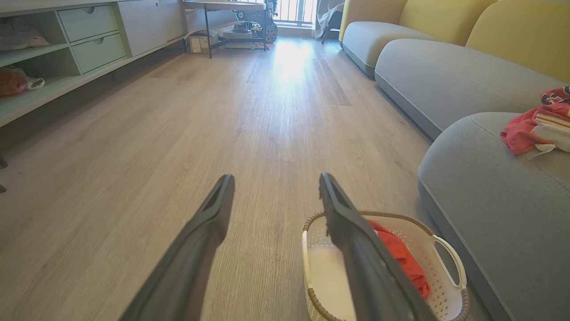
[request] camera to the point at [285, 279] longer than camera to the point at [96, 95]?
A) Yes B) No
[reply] B)
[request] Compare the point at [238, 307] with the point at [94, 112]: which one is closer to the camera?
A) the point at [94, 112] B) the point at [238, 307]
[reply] B)
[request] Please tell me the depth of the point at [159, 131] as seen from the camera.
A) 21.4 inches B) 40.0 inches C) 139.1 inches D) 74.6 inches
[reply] B)
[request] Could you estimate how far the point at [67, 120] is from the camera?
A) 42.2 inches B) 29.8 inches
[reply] A)
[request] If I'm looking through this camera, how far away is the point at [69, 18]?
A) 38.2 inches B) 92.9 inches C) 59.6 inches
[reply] A)
